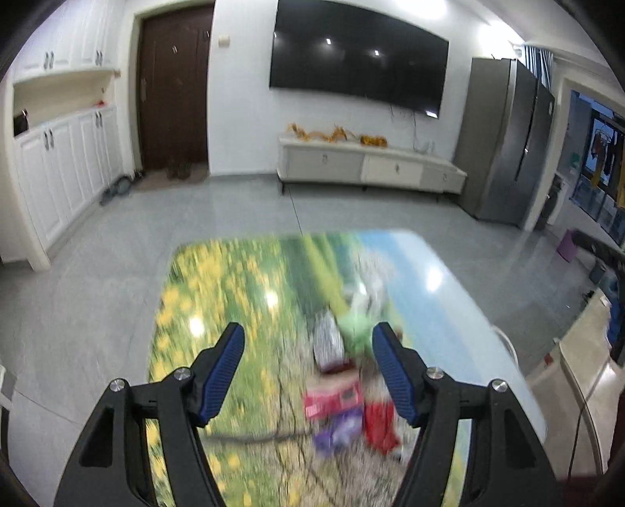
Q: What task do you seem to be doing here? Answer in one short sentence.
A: I seem to be reaching to pick up or tidy the small packaged items on the table.
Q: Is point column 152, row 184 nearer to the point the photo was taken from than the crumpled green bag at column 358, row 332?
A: no
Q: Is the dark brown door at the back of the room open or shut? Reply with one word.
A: Shut
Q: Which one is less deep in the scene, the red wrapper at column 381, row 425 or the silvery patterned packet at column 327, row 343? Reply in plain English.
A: Of the red wrapper at column 381, row 425 and the silvery patterned packet at column 327, row 343, the camera is closer to the red wrapper.
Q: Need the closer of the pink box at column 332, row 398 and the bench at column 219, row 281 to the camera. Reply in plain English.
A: For the pink box at column 332, row 398 versus the bench at column 219, row 281, closer to the camera is the pink box.
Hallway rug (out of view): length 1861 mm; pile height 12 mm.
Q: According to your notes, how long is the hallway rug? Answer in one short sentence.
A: The hallway rug is 1861 mm long.
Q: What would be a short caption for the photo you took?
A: Gripper above small items on a floral-print table
